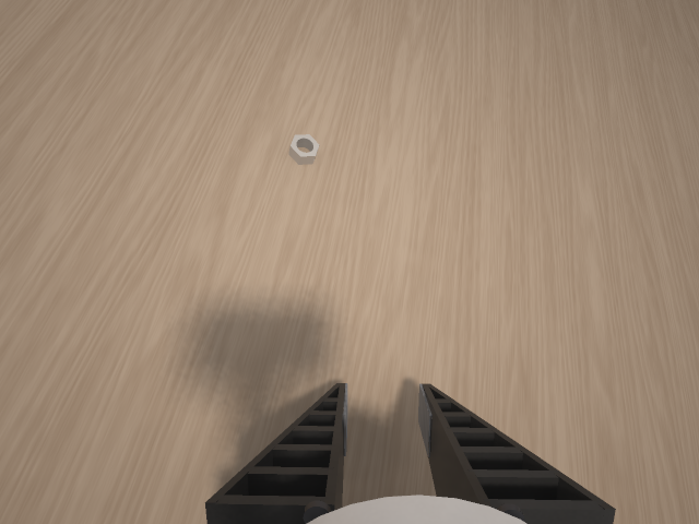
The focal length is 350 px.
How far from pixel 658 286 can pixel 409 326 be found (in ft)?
0.566

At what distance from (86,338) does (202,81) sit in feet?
0.430

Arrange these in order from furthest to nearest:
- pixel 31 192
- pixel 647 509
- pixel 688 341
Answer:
pixel 688 341, pixel 647 509, pixel 31 192

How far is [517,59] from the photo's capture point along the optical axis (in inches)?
10.33

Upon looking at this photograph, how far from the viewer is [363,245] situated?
0.170 metres

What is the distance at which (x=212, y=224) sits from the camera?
153mm

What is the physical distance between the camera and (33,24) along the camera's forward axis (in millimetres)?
163

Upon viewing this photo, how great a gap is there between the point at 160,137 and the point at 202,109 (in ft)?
0.083

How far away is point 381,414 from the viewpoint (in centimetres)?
14.4

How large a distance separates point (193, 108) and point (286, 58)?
6.4 cm

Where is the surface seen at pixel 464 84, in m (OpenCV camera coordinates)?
(0.077, -0.118, 0.235)

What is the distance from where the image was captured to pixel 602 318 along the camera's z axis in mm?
195

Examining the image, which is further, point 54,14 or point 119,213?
point 54,14

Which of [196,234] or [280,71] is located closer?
[196,234]

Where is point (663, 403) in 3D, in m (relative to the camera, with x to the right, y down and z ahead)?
(0.166, 0.075, 0.186)

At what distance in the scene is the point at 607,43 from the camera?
0.311 metres

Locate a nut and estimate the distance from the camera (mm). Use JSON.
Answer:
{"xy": [304, 143], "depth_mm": 178}

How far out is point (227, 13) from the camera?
0.652ft
